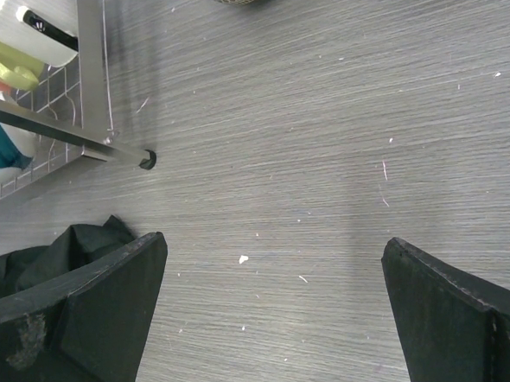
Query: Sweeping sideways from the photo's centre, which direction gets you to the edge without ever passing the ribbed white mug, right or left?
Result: Right.
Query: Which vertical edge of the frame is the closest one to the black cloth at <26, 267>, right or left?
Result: Left.
